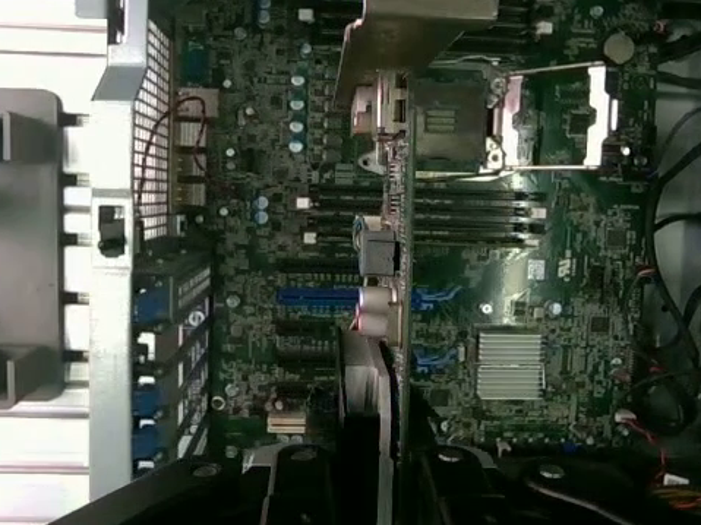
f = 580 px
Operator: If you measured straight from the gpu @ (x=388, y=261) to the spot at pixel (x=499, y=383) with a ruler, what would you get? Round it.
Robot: 27 centimetres
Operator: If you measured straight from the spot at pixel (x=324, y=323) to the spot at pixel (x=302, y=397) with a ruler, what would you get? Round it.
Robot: 5 centimetres
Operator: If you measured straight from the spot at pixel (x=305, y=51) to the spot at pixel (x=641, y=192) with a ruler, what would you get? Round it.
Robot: 24 centimetres
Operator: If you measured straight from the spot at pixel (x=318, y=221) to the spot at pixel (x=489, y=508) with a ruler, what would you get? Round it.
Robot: 29 centimetres
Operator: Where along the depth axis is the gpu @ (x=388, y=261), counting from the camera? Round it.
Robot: 14 centimetres
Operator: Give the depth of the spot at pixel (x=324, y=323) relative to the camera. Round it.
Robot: 38 centimetres
